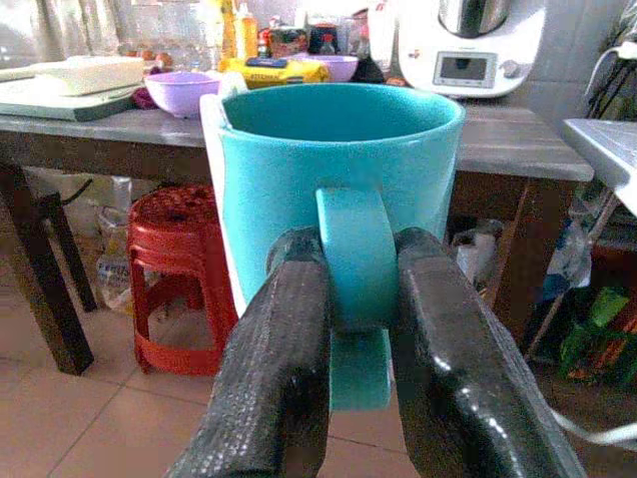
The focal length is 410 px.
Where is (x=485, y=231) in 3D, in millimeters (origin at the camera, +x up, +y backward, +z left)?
(19, -1115, -460)

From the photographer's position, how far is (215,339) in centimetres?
94.8

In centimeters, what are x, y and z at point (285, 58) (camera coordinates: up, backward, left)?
(45.0, -100.6, 8.1)

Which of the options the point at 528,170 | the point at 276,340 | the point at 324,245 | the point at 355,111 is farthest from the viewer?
the point at 528,170

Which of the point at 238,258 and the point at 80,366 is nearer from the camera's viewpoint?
the point at 238,258

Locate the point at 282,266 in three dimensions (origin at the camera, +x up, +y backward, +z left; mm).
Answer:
(-5, -78, 7)

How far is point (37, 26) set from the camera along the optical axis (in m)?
1.228

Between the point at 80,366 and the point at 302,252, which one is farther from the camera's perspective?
the point at 80,366

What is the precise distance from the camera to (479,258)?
1.010 meters

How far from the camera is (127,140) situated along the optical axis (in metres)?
0.648

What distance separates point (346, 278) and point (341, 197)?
2.0 centimetres

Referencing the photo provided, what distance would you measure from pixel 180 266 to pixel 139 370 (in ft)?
1.257

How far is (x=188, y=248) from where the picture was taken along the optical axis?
0.868 meters

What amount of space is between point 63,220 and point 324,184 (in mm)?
1241

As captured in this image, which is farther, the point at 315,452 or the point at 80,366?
the point at 80,366

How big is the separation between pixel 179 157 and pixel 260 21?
26.90 inches

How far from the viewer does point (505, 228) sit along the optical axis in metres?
0.619

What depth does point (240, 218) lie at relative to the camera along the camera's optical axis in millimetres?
110

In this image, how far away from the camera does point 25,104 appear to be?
27.35 inches

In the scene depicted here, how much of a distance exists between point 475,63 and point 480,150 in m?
0.385

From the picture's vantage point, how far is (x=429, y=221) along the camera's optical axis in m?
0.112

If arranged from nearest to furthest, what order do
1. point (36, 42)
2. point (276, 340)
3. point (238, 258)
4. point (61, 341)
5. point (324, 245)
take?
point (276, 340), point (324, 245), point (238, 258), point (61, 341), point (36, 42)

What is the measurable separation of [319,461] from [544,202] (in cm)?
57.9
